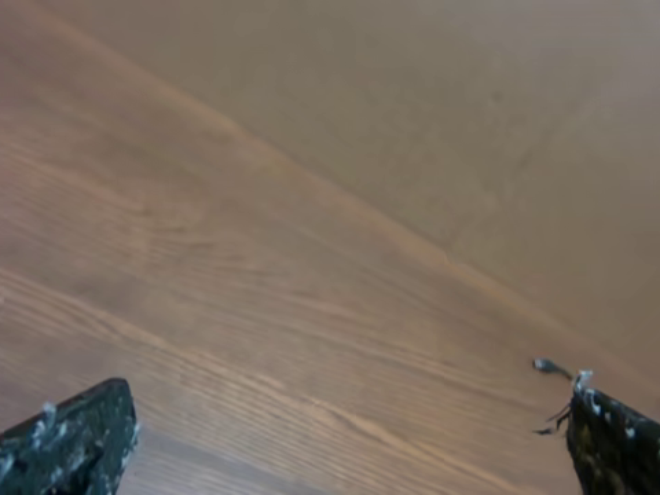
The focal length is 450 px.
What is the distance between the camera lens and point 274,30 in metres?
0.561

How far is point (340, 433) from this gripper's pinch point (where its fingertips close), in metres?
0.283

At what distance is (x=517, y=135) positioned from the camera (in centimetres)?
61.1

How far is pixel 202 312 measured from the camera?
1.202ft

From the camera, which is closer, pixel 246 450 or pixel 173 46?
pixel 246 450

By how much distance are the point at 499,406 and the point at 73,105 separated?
55.2cm

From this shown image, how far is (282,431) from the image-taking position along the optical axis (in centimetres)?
32.9

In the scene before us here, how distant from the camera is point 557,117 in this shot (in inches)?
23.30

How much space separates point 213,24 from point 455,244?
470 millimetres

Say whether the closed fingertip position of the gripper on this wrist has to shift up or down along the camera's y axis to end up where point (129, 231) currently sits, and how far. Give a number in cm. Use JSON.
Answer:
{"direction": "up", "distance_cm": 4.7}

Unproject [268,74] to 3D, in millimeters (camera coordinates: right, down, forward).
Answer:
(-79, -226, 592)

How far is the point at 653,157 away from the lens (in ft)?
2.007

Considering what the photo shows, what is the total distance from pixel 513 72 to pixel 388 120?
0.567 feet

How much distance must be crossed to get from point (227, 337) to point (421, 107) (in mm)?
408

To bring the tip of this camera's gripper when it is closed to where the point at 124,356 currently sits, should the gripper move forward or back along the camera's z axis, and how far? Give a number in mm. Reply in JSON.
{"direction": "forward", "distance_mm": 212}

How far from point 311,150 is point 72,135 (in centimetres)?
30.6

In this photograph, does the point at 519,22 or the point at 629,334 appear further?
the point at 629,334

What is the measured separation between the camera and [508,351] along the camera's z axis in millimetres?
585

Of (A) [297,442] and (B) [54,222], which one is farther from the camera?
(B) [54,222]

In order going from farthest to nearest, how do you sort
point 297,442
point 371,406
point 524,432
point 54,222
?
point 524,432 → point 371,406 → point 54,222 → point 297,442

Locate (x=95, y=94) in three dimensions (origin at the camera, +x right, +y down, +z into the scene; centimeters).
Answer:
(-25.2, -16.5, 49.5)

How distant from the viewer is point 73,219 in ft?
1.195

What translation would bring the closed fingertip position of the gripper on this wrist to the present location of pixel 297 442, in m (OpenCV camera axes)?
(-0.028, 0.109, 0.235)

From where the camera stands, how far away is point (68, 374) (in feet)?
0.920

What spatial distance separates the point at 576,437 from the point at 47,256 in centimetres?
34.9

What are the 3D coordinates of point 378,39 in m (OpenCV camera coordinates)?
(0.062, -0.261, 0.556)

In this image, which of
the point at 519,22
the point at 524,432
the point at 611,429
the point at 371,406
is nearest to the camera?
the point at 611,429
